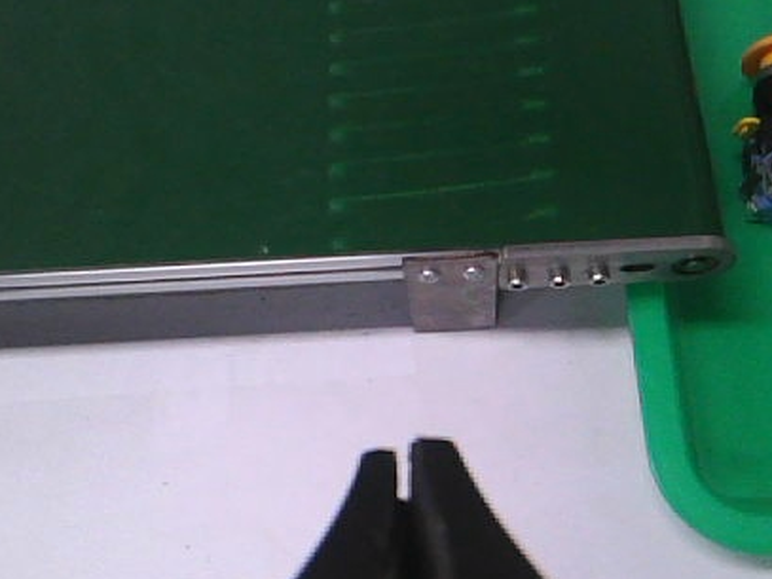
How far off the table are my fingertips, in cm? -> about 23.5cm
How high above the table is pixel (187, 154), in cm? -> about 6.6cm
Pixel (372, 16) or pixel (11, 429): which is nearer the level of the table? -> pixel (11, 429)
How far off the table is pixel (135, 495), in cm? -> about 0.0cm
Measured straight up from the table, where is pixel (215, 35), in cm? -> about 6.8cm
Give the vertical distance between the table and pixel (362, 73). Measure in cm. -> about 6.6cm
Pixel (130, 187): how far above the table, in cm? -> about 6.6cm
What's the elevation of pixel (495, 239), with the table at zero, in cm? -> about 6.5cm
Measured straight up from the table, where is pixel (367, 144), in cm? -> about 6.6cm
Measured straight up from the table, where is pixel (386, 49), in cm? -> about 6.6cm
